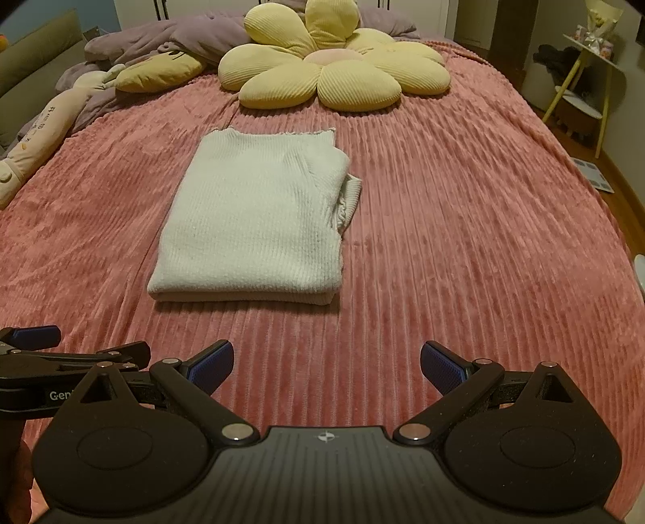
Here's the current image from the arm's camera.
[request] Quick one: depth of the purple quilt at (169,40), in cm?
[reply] roughly 65.5 cm
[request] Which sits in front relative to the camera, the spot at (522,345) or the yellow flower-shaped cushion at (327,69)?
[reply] the spot at (522,345)
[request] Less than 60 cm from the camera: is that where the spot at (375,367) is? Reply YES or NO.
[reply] YES
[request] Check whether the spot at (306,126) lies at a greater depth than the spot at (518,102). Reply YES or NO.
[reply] NO
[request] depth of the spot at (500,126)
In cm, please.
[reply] roughly 44.2 cm
